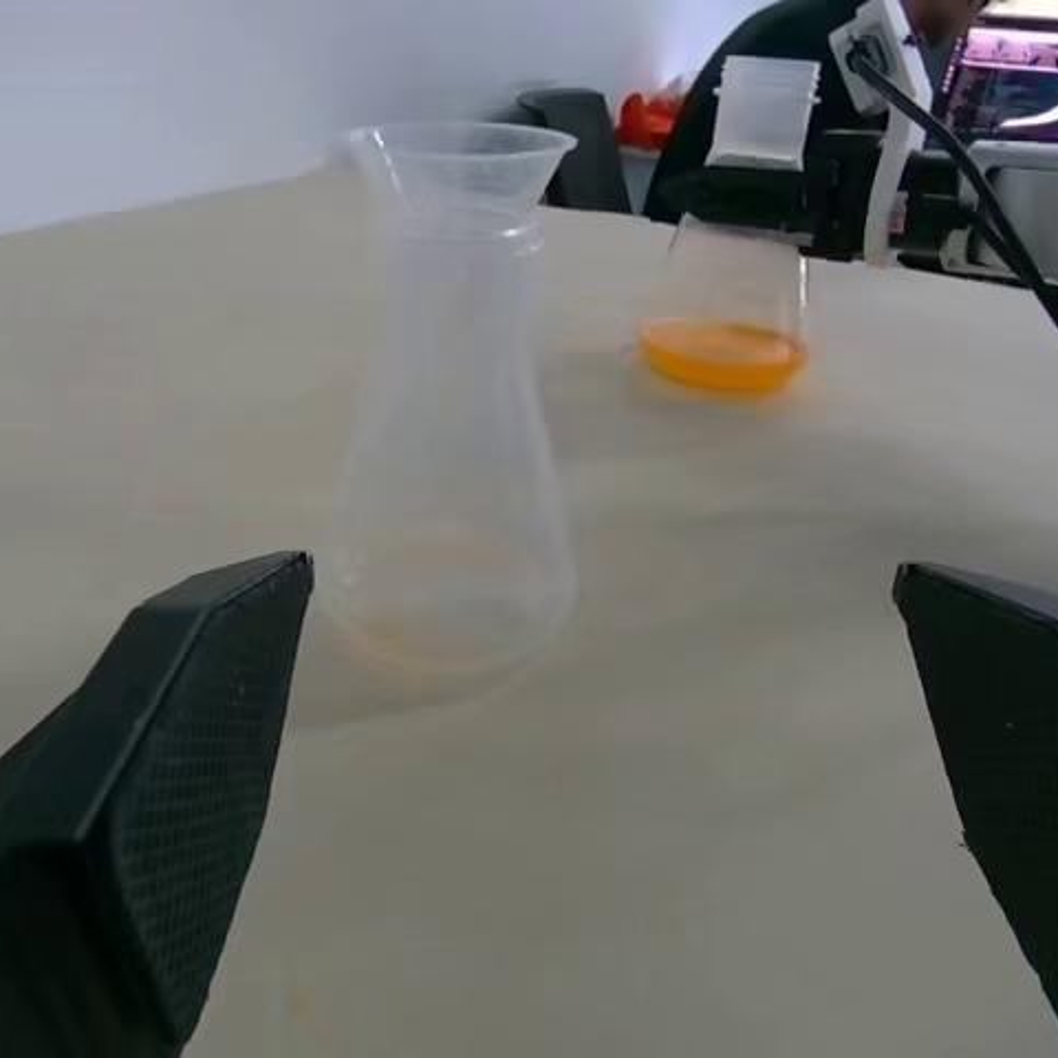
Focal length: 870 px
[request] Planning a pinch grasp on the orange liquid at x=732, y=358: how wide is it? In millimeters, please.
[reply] Something like 33 mm.
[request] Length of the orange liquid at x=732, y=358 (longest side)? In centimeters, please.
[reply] 8.1 cm, roughly.
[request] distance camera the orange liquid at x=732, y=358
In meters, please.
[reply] Roughly 0.426 m.
